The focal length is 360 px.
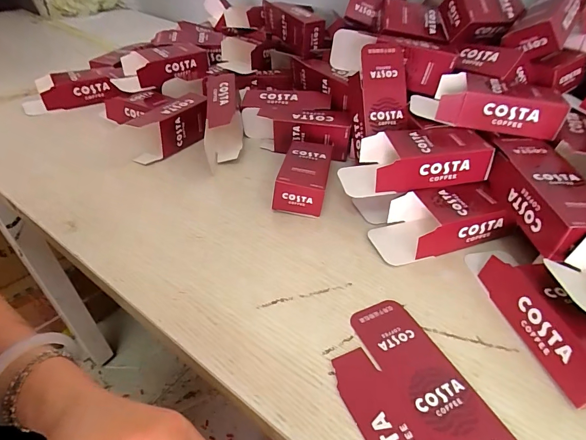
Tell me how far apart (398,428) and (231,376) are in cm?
12.5

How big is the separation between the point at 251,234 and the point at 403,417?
0.742 feet

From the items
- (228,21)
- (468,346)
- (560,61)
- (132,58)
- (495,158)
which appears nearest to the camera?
(468,346)

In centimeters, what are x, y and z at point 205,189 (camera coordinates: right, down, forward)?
(-11.4, -3.9, 46.7)

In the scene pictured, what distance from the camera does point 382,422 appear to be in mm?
251

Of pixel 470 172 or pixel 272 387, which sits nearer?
pixel 272 387

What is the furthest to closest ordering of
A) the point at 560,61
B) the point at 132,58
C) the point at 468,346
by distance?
1. the point at 132,58
2. the point at 560,61
3. the point at 468,346

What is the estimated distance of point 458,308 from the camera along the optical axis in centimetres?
32.9

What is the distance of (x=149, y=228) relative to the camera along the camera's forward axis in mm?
401

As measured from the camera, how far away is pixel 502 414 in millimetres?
262

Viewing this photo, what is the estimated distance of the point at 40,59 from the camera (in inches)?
40.03

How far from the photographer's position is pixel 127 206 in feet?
1.404

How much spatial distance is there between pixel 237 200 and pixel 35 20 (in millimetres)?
1071

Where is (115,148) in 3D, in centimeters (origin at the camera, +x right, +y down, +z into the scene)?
(-24.9, -10.1, 50.8)

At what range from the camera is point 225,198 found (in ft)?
1.481

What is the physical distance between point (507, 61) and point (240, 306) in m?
0.422

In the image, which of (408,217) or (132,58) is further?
(132,58)

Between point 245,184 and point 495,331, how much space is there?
32.1 cm

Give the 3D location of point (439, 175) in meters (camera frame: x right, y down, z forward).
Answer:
(0.161, -0.049, 0.397)

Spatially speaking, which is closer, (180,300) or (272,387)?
(272,387)

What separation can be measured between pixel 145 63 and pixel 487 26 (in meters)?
0.512

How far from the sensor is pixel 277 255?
377mm

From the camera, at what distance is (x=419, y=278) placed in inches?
14.01
